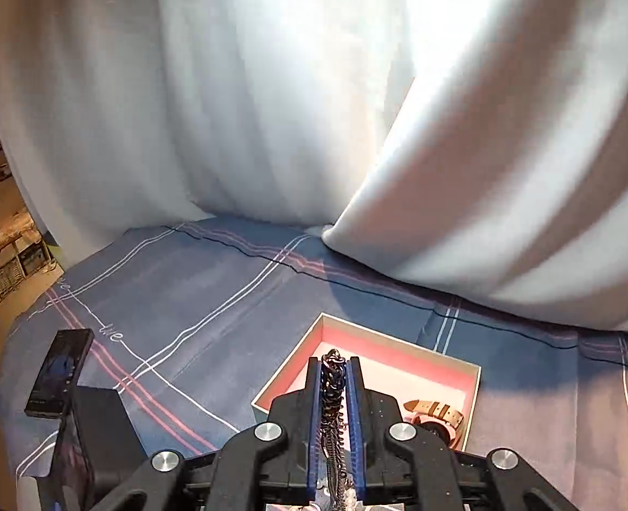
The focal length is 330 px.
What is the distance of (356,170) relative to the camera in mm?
488

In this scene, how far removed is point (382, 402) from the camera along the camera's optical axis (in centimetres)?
8.9

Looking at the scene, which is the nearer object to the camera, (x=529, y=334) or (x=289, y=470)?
(x=289, y=470)

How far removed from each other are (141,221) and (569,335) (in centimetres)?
87.6

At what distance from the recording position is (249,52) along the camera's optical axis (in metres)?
0.38

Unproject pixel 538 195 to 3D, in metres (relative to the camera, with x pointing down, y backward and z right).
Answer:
(-0.059, -0.254, 0.205)

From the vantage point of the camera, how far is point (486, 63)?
17.9 cm

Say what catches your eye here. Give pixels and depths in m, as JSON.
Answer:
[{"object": "pale curtain", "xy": [235, 93], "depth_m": 0.438}, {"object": "dark phone", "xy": [59, 372], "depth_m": 0.341}]

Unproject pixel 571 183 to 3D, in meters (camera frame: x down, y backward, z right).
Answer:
(-0.069, -0.225, 0.225)

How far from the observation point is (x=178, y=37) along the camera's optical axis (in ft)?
1.29

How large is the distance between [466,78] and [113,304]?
0.59 m

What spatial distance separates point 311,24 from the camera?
34.3cm

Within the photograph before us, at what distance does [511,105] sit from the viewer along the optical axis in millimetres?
205

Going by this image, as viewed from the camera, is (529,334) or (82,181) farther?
(82,181)

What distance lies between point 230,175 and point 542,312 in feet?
1.84

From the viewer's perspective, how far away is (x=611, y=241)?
251 mm

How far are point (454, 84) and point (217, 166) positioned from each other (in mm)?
478

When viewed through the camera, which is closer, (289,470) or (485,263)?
(289,470)
